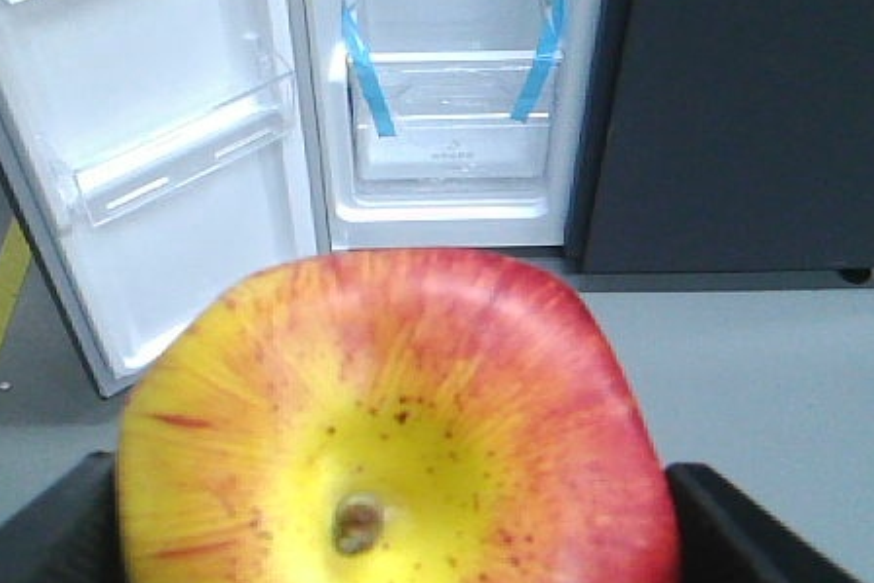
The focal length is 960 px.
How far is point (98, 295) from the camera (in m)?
1.18
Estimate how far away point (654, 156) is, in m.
1.29
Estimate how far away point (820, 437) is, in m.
1.30
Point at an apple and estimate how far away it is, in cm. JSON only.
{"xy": [398, 533], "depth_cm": 10.4}
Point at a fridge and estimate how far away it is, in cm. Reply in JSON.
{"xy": [235, 63], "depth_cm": 110.4}
